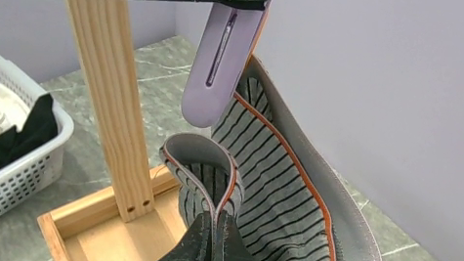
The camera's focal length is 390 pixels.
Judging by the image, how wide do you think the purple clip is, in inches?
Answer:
0.6
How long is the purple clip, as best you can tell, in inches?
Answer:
1.6
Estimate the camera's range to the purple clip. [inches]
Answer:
4.7
